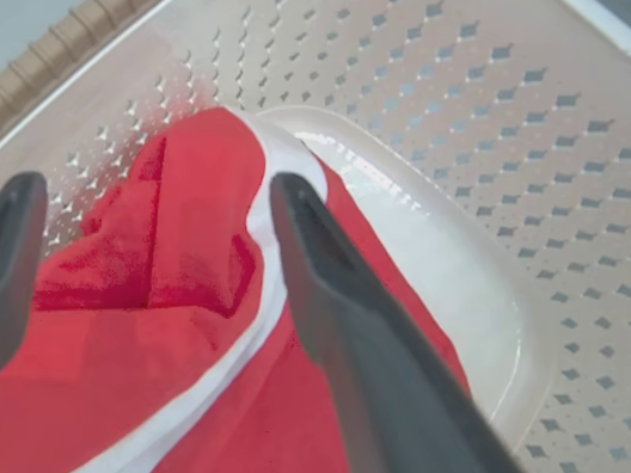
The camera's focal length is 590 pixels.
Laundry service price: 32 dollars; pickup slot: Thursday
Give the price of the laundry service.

32 dollars

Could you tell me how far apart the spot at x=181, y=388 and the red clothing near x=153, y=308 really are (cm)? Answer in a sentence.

I get 2.8 cm.

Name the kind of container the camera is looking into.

A perforated plastic basket

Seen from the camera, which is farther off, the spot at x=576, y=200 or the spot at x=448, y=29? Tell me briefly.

Farther: the spot at x=576, y=200

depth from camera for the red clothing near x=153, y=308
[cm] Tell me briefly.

20.3 cm, roughly.

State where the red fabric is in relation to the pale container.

Inside it

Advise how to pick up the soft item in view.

Pinch a fold and lift gently

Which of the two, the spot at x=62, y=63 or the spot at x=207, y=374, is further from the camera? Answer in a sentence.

The spot at x=207, y=374 is deeper.

